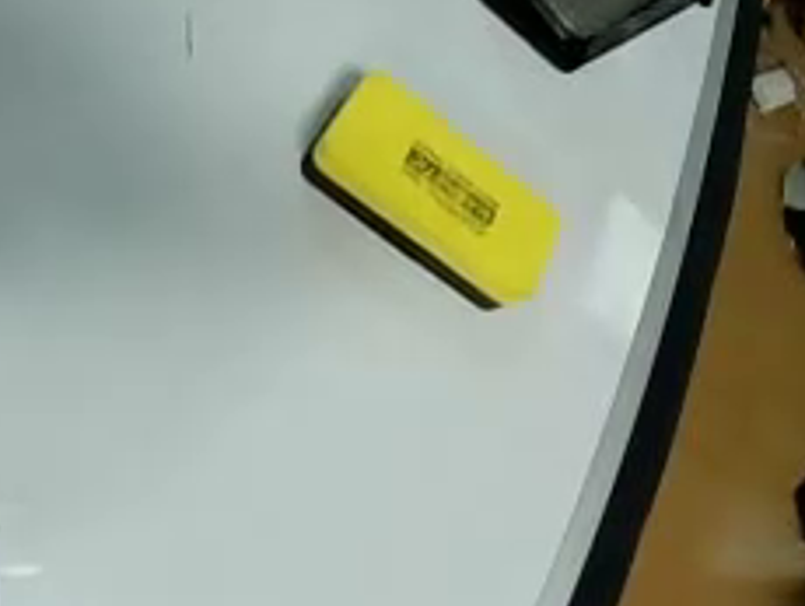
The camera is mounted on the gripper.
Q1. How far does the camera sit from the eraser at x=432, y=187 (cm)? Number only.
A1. 29.6

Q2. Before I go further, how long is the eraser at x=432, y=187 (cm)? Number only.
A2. 11.0

